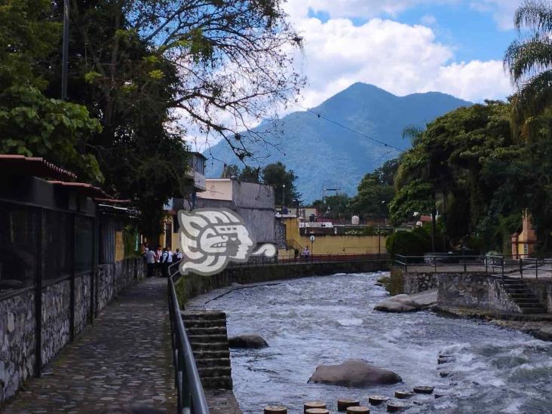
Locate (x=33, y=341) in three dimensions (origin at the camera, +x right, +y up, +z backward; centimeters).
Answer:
(-307, -171, -929)

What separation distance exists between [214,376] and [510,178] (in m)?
20.3

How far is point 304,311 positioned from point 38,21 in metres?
18.5

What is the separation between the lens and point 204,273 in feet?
138

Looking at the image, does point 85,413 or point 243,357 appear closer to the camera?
point 85,413

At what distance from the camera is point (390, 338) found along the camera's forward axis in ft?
75.6

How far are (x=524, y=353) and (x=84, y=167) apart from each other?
38.5ft

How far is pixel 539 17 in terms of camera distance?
24641 millimetres

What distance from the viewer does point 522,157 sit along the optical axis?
103 feet

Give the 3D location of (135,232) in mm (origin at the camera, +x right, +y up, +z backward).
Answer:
(-5817, -1060, -30297)

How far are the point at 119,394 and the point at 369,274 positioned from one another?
53254 millimetres

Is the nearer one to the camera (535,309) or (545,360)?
(545,360)

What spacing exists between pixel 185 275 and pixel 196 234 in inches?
521

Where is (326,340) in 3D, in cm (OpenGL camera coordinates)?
(157, -413, -2266)

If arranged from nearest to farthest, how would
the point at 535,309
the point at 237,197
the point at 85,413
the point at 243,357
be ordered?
the point at 85,413, the point at 243,357, the point at 535,309, the point at 237,197

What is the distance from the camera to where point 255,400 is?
13898 mm

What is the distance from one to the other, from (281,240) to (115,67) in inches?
2040

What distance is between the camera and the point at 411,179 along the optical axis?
43.9 m

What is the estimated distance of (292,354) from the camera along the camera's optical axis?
19.9 m

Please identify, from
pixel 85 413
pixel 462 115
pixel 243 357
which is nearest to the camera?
pixel 85 413

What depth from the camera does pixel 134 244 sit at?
32.2 meters

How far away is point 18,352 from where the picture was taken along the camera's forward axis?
27.8 feet

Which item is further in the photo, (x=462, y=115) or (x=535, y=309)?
(x=462, y=115)
